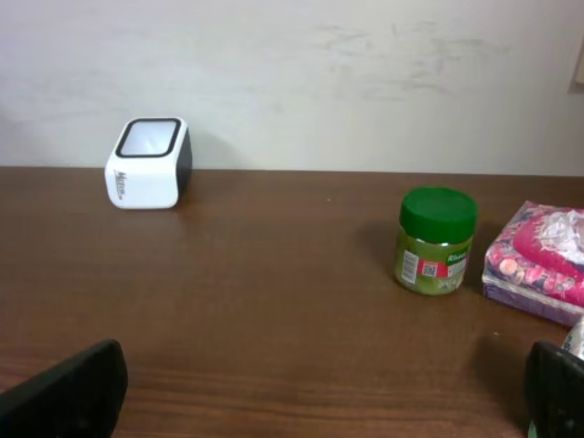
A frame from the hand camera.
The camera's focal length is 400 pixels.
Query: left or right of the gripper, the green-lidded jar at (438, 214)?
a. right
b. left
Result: a
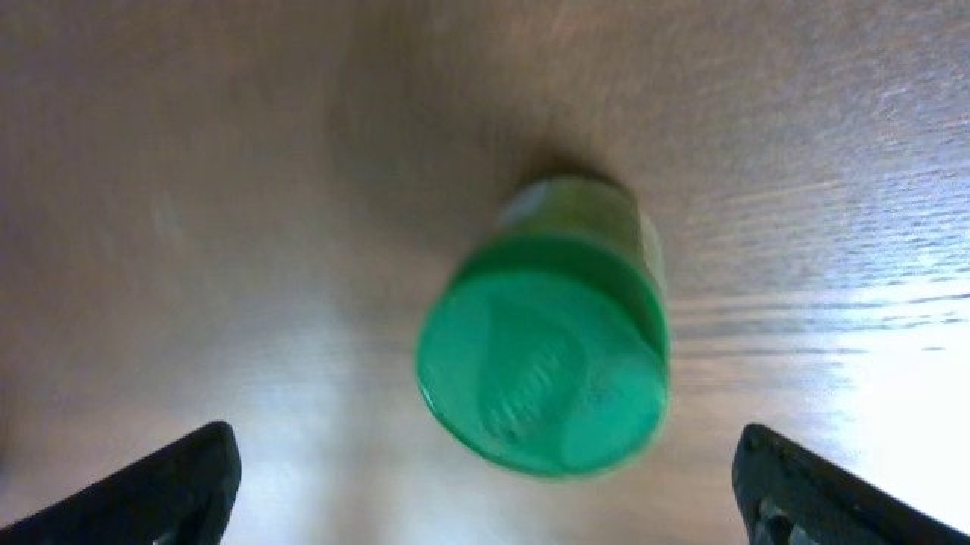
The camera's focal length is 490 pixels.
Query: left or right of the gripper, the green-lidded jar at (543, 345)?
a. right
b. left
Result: a
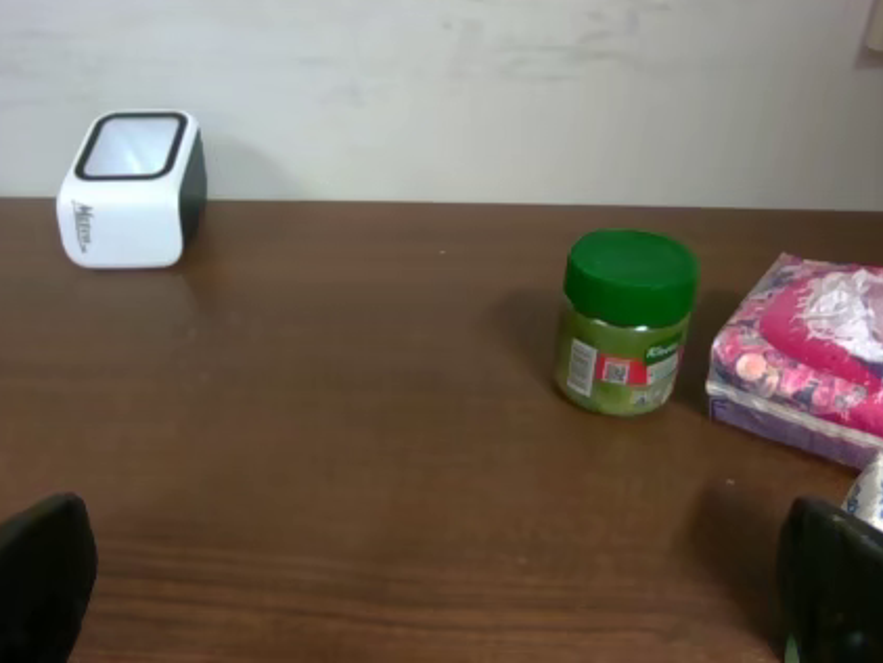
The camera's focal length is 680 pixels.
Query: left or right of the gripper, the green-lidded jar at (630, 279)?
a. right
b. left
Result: a
